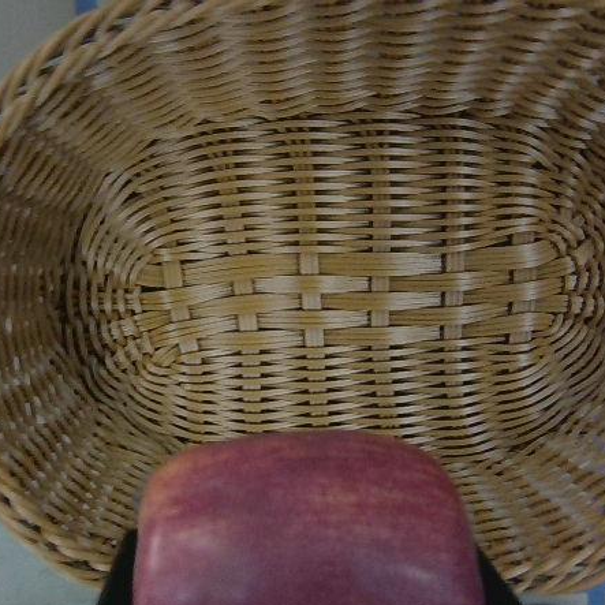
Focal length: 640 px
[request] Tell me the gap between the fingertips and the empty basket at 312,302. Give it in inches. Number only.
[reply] 5.8
